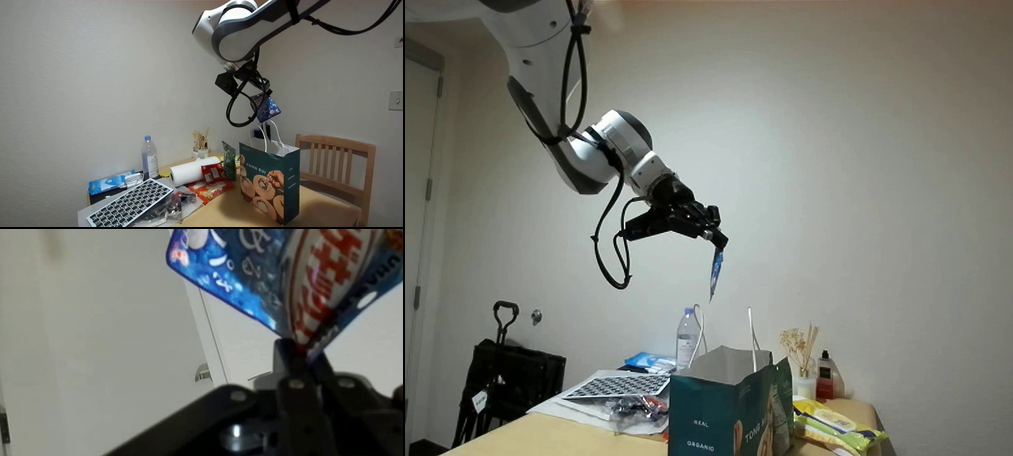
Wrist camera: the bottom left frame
the blue packet at (330, 229) depth:
0.4 ft
line length pixel (73, 316) to the blue packet at (330, 229):
6.3 ft
pixel (257, 347) depth (from camera):
4.2 ft
camera depth of pixel (147, 420):
6.0 ft
